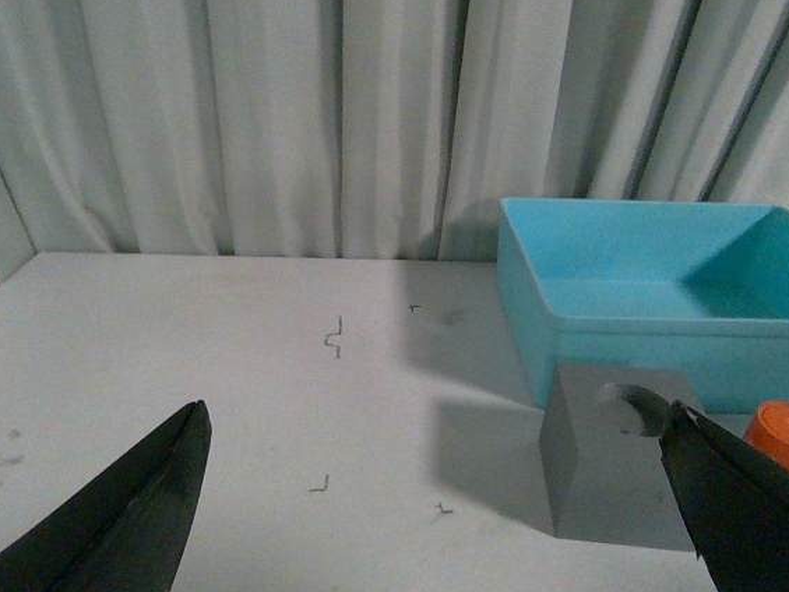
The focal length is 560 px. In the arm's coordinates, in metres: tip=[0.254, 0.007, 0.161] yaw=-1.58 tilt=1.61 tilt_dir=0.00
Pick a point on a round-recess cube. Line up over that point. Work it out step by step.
Round-recess cube: at (610, 455)
Where the gripper would land: below the picture
Gap right in the picture ≈ 0.137 m
Gap up in the picture ≈ 0.165 m
Picture right, in the arm's axes = (cos(yaw), sin(yaw)) = (cos(-1.58), sin(-1.58)) = (-0.009, -1.000)
Picture up, in the arm's axes = (-sin(yaw), cos(yaw)) = (1.000, -0.009)
Move = gap right × picture right + gap up × picture up = 0.137 × (-0.009, -1.000) + 0.165 × (1.000, -0.009) = (0.164, -0.138) m
Target = tip + move = (0.254, 0.007) + (0.164, -0.138) = (0.418, -0.131) m
Distance to move = √(0.164² + (-0.138)²) = 0.214 m
Lined up already (within 0.02 m)? 0.214 ≥ 0.02, so no
